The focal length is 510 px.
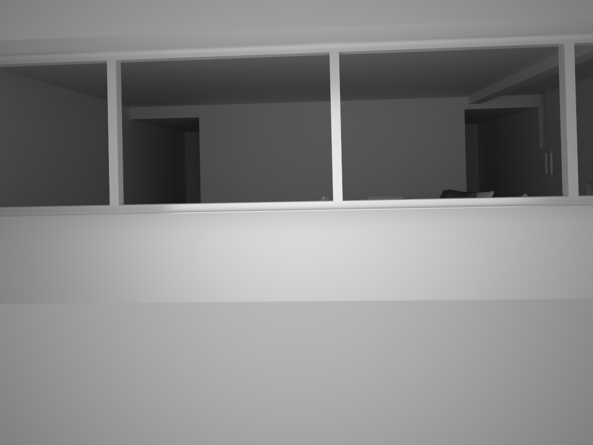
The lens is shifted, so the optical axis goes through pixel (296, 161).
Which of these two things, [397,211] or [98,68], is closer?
[397,211]

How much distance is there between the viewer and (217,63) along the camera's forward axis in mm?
6160

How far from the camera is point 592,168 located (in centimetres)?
786

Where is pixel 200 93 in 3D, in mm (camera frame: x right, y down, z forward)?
(-1625, -1140, 8594)

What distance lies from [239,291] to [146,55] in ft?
7.45

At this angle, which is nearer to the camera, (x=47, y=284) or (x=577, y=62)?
(x=47, y=284)

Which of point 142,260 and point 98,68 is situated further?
point 98,68

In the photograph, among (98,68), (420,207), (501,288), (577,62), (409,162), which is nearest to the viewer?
(420,207)

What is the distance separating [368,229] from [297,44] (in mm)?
1756

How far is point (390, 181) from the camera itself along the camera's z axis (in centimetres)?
994

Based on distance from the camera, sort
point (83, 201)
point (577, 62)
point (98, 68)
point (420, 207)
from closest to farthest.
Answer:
point (420, 207) < point (577, 62) < point (98, 68) < point (83, 201)

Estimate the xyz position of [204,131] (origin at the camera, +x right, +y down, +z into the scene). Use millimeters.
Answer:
(-1831, -599, 10171)

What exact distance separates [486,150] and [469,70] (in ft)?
21.4

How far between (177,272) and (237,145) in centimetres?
556

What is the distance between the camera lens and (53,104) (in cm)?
738

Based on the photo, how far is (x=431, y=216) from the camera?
4605 millimetres

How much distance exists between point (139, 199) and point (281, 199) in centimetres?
305

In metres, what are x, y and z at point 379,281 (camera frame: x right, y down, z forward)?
(0.75, 1.09, 4.63)

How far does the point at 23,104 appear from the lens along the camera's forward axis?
6.64 m

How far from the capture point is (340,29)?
4666 mm

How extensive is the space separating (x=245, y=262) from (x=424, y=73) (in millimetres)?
4004

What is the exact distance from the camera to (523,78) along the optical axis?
7094mm

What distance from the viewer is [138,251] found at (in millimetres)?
4758
